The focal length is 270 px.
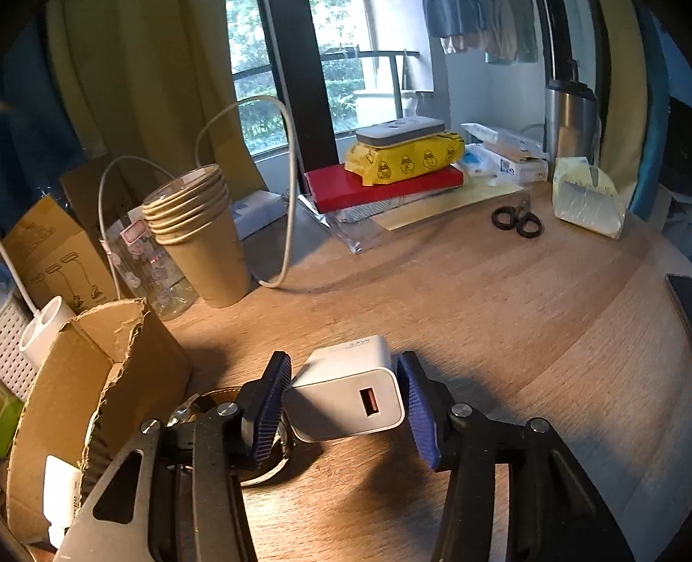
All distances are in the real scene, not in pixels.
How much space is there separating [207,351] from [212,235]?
91mm

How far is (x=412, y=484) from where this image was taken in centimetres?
10.6

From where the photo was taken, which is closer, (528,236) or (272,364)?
(272,364)

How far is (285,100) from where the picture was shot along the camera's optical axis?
0.372 metres

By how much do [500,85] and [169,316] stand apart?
2.566 meters

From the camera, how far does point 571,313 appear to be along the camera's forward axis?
156 mm

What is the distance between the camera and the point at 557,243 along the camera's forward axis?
0.216 meters

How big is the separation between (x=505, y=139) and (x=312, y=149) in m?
0.305

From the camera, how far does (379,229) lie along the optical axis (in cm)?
27.1

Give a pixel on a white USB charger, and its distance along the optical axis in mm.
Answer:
(347, 394), 95 mm

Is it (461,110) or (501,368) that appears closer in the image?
(501,368)

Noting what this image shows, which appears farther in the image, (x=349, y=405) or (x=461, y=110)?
(x=461, y=110)

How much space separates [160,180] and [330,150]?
0.278m

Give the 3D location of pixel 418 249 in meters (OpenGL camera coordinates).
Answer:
(0.067, 0.029, -0.245)

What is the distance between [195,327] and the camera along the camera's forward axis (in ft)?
0.703

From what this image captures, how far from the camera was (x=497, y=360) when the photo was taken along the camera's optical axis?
148 millimetres

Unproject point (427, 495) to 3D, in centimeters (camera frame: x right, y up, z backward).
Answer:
(4.0, -10.5, -10.0)

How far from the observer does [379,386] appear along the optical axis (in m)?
0.095
